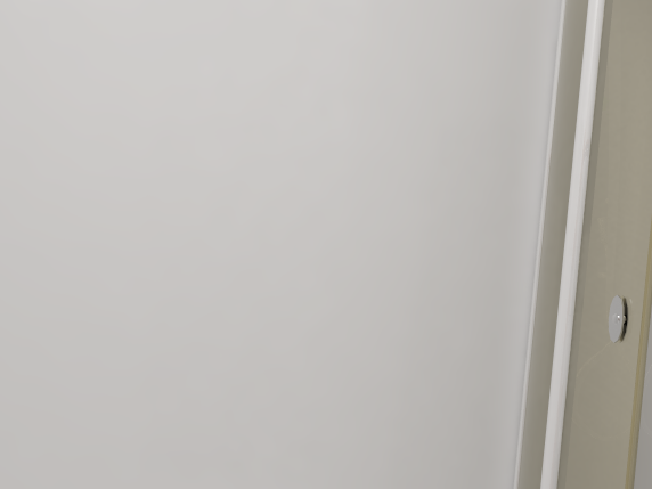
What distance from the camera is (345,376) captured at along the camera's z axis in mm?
2769

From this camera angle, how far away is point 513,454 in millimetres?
2831

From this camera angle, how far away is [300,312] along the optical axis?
275cm

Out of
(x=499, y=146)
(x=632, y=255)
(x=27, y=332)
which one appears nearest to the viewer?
(x=632, y=255)

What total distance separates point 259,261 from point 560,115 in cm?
89

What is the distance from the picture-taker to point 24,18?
8.72 feet

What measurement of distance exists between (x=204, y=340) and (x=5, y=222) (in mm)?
607

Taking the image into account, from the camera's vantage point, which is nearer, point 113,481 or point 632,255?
point 632,255

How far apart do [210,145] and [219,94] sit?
0.46 feet

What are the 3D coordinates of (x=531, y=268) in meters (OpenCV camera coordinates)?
(0.58, 0.07, 2.84)

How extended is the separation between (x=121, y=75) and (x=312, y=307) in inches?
31.6

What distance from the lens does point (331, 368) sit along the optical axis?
9.06ft

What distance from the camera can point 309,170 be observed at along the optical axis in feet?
9.05

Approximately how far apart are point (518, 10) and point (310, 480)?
1.42 metres

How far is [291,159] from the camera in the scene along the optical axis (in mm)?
2753

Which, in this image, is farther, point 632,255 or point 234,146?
point 234,146

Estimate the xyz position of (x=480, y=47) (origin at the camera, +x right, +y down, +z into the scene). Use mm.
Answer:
(430, -548, 2827)

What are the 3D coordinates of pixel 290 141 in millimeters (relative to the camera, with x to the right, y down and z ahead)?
(-98, -278, 2752)

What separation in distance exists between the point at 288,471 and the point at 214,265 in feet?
1.96

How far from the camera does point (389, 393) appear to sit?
2784mm

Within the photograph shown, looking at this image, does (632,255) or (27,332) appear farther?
(27,332)

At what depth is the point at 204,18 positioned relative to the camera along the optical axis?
272cm

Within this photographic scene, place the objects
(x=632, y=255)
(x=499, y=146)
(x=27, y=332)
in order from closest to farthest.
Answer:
(x=632, y=255) → (x=27, y=332) → (x=499, y=146)
